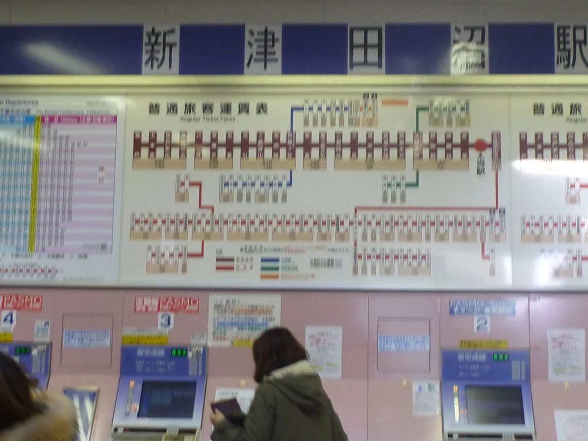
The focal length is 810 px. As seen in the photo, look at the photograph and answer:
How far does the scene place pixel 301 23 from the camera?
3.87 m

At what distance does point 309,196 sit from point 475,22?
3.76 feet

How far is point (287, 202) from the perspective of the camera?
3915 millimetres

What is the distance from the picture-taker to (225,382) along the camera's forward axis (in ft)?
12.6

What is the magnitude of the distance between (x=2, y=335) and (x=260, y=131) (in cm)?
157

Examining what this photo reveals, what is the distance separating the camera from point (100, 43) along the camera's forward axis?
12.9ft

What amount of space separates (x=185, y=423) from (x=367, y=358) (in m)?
0.88

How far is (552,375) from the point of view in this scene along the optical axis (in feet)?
12.2

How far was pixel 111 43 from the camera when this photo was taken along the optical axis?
12.9ft

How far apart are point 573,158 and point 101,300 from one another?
7.74 feet

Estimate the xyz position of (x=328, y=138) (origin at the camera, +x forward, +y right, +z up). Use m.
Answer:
(3.94, 0.17, 0.40)

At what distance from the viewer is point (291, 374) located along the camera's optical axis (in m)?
2.90

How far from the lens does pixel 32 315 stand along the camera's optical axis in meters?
3.97

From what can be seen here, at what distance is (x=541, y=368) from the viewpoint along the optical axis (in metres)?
3.73

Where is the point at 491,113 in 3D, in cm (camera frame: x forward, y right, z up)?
(389, 96, 52)

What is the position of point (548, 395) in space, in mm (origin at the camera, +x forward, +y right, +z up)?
(3683, 1159, -799)

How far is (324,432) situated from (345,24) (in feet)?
6.34

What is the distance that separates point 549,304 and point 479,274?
0.35 metres
